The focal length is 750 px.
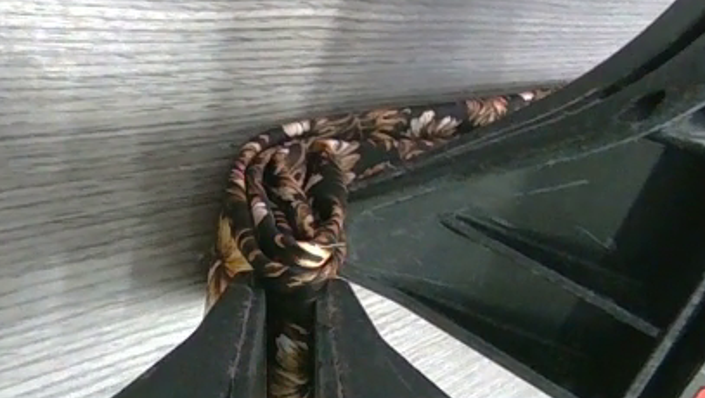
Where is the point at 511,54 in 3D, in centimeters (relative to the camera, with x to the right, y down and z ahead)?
(4.9, -4.5, 23.5)

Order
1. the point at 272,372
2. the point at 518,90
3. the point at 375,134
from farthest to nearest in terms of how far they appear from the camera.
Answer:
the point at 518,90, the point at 375,134, the point at 272,372

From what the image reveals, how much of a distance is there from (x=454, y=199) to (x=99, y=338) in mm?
81

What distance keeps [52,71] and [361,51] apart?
79 millimetres

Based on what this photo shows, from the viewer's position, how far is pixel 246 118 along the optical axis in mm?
163

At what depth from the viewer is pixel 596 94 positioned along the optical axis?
158mm

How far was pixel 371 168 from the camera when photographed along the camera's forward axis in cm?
18.6

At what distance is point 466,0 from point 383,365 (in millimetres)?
136

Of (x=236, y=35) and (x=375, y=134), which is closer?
(x=236, y=35)

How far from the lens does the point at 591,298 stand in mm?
153

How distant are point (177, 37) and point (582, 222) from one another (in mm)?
89

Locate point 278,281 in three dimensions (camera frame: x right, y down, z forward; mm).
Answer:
(-14, 16, 142)

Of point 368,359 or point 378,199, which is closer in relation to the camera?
point 368,359

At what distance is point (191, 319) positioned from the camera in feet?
0.58

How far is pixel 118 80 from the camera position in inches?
5.31

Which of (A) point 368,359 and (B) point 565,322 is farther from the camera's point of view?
(B) point 565,322

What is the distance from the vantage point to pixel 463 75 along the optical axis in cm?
22.0

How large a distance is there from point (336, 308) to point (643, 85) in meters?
0.07

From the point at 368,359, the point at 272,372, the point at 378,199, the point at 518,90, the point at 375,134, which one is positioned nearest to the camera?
the point at 368,359

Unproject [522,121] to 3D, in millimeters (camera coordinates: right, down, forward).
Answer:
(36, -17, 163)

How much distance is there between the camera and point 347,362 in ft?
0.31

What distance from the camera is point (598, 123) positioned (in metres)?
0.14

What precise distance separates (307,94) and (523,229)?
0.06 meters
